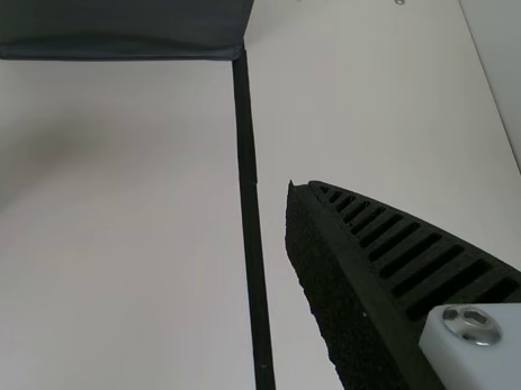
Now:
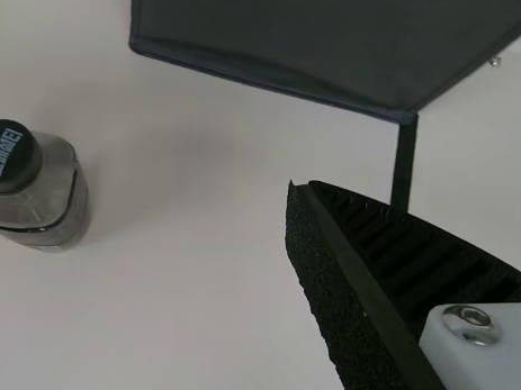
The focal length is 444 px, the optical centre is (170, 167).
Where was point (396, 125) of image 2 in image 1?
[229, 62]
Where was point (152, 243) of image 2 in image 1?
[44, 203]
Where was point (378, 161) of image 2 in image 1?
[221, 92]
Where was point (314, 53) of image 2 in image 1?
[134, 16]
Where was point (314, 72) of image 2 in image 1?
[144, 34]
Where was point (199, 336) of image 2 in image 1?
[99, 266]
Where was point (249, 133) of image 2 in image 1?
[109, 98]
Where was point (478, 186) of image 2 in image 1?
[306, 91]
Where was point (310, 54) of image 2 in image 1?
[131, 18]
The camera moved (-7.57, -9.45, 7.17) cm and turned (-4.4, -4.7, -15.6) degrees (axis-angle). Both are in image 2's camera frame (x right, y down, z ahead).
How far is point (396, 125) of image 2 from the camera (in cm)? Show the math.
Match in image 1: (229, 62)
Lens distortion: small
Without the rotation = (229, 62) rotated by (4.4, 4.7, 15.6) degrees = (300, 49)
Parallax in x = 300 - 396 = -96 px
Pixels from centre = 300 - 170 = 130 px
Depth = (focal length × move right - pixels from centre × move ahead) / parallax = (444 × (-7.57) - 130 × 7.17) / (-96) = (-3361.08 - 932.1) / (-96) = -4293.18 / (-96) = 44.7 cm
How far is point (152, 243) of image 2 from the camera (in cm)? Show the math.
Match in image 1: (44, 203)
Lens distortion: small
Without the rotation = (44, 203) rotated by (4.4, 4.7, 15.6) degrees = (82, 139)
Parallax in y = 139 - 243 = -104 px
Pixels from centre = 139 - 167 = -28 px
Depth = (focal length × move down - pixels from centre × move ahead) / parallax = (444 × (-9.45) - (-28) × 7.17) / (-104) = (-4195.8 - (-200.76)) / (-104) = -3995.04 / (-104) = 38.4 cm
